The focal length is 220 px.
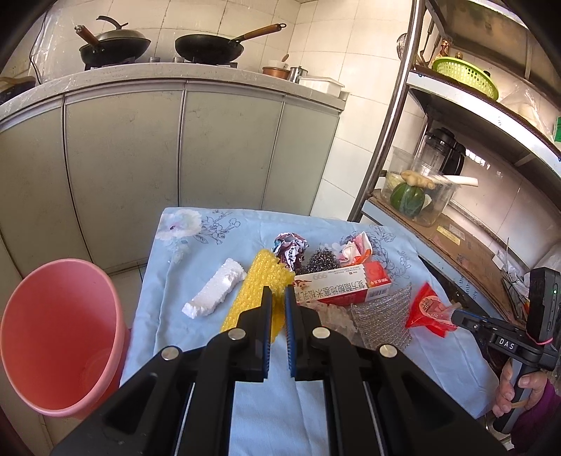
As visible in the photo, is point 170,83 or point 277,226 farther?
point 170,83

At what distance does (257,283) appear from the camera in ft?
0.532

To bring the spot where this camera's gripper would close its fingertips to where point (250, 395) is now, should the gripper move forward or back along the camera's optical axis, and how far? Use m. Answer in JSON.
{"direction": "forward", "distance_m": 0.031}

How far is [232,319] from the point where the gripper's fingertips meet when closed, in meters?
0.048

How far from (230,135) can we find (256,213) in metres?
0.462

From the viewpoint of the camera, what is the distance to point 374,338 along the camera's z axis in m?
0.193

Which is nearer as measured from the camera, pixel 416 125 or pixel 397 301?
pixel 397 301

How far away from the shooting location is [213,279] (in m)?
0.252

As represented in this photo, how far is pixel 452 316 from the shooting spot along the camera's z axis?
19.7 cm

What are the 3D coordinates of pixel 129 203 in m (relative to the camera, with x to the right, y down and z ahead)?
(-0.503, -0.119, 0.595)

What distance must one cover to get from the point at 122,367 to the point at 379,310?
28.4 centimetres

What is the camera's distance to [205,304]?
220 mm

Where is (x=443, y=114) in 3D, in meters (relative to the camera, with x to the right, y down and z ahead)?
(0.617, -0.468, 0.533)

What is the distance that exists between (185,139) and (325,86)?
65.8 cm

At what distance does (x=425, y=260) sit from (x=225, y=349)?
0.550m

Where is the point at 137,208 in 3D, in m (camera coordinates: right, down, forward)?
(-0.487, -0.104, 0.627)

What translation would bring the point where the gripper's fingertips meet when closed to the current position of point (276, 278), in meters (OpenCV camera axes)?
(-0.001, -0.005, 0.033)

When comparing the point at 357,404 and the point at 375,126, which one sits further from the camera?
the point at 375,126

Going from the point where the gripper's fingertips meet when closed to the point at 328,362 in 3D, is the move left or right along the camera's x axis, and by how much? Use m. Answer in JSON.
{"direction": "right", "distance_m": 0.017}

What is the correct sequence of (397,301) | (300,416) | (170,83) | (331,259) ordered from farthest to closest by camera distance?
1. (170,83)
2. (331,259)
3. (397,301)
4. (300,416)

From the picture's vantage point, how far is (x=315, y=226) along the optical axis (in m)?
0.406

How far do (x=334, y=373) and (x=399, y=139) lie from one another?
0.981m

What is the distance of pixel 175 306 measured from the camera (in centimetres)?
21.9

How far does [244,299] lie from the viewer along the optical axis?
15.6 centimetres

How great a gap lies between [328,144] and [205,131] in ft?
2.130

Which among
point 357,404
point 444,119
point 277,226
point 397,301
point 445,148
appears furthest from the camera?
point 444,119

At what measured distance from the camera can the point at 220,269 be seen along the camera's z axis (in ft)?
0.868
